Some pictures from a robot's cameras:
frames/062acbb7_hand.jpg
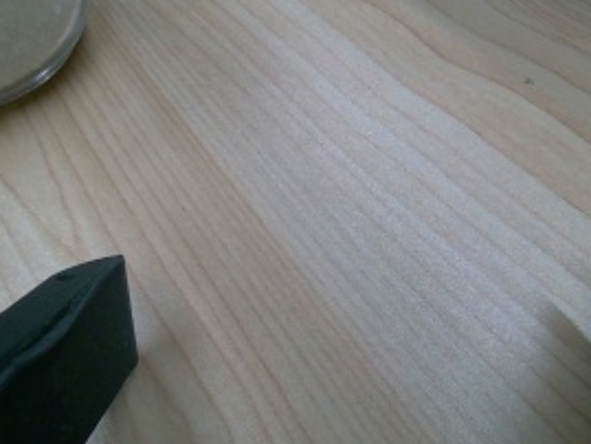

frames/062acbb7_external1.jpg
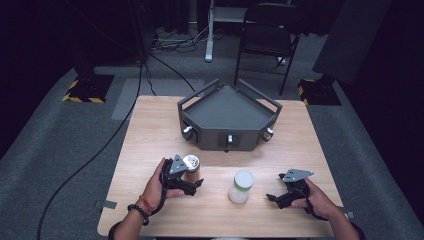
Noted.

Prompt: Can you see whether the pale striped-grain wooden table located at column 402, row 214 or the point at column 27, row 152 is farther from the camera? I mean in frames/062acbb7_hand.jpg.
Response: The point at column 27, row 152

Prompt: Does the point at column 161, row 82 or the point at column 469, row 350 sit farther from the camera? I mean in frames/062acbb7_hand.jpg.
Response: The point at column 161, row 82

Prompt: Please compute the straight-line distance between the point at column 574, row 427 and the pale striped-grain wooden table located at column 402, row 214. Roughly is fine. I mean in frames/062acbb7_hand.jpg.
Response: Roughly 7 centimeters

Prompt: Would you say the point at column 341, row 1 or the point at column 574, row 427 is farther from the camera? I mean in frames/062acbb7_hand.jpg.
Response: The point at column 341, row 1

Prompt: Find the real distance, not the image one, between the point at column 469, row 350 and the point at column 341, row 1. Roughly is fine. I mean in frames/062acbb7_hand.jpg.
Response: Roughly 14 centimeters

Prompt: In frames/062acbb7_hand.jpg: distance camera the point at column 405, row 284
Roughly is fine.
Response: Roughly 13 centimeters

